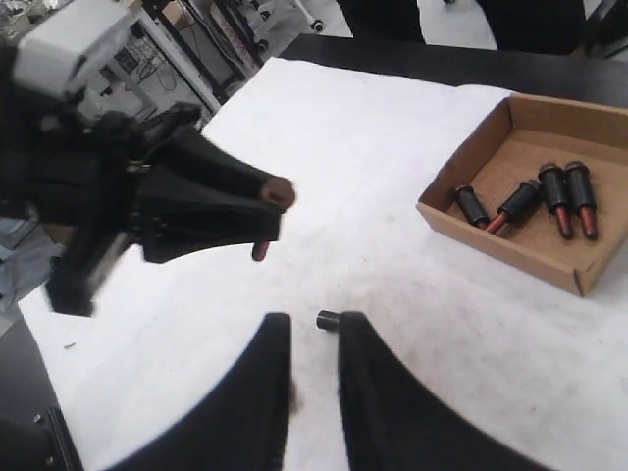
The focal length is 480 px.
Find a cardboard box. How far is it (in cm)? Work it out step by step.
Pixel: (528, 131)
Edges: (503, 260), (576, 102)
Span in the image = √((576 − 503)² + (260 − 102)²) = 174 px
True span ≈ 16.3 cm
Distance = focal length × true span ÷ span in the image = 480 × 16.3 ÷ 174 = 45.0 cm
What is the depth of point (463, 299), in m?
0.419
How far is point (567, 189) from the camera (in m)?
0.417
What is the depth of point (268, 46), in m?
2.620
